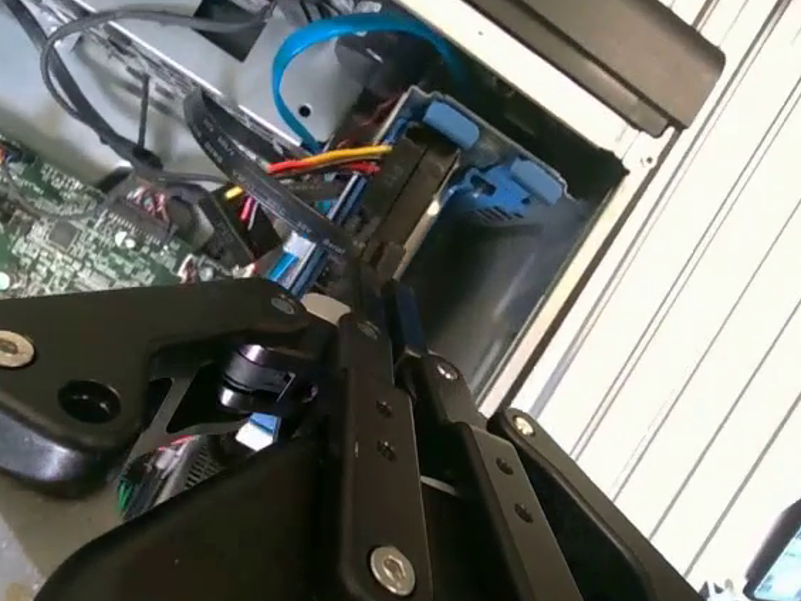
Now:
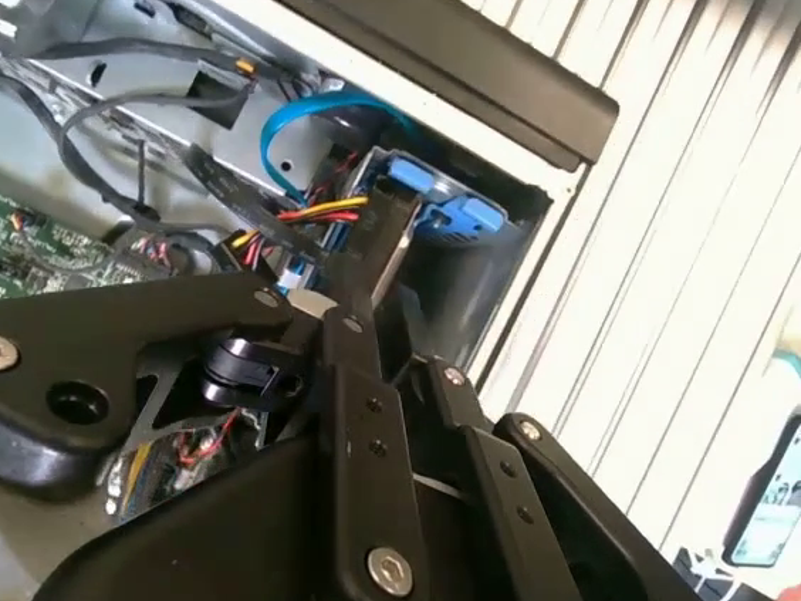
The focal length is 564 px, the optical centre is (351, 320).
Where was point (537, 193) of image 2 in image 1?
[610, 162]
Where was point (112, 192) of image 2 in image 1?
[110, 131]
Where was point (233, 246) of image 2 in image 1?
[226, 197]
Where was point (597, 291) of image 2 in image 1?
[644, 292]
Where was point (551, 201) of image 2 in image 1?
[626, 172]
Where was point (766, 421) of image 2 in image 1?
out of view
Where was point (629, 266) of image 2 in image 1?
[684, 267]
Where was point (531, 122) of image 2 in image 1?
[613, 69]
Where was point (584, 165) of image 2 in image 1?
[672, 129]
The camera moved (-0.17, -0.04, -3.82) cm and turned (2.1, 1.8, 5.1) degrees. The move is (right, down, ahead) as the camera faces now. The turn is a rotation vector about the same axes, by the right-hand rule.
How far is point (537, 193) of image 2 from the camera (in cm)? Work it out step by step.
In image 1: (610, 162)
Lens distortion: small
With the camera's turn undone = (610, 162) rotated by (-2.1, -1.8, -5.1) degrees = (573, 165)
Disparity in x = 573 - 537 = 36 px
Pixels from centre = 573 - 351 = 222 px
Depth = (focal length * move right - pixels from centre * move ahead) / disparity = (564 * (-0.17) - 222 * (-3.82)) / 36 = (-95.88 - (-848.04)) / 36 = 752.16 / 36 = 20.9 cm
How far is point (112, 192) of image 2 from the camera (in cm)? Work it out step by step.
In image 1: (110, 131)
Lens distortion: small
With the camera's turn undone = (110, 131) rotated by (-2.1, -1.8, -5.1) degrees = (76, 174)
Disparity in x = 76 - 112 = -36 px
Pixels from centre = 76 - 351 = -275 px
Depth = (focal length * move right - pixels from centre * move ahead) / disparity = (564 * (-0.17) - (-275) * (-3.82)) / (-36) = (-95.88 - 1050.5) / (-36) = -1146.38 / (-36) = 31.8 cm
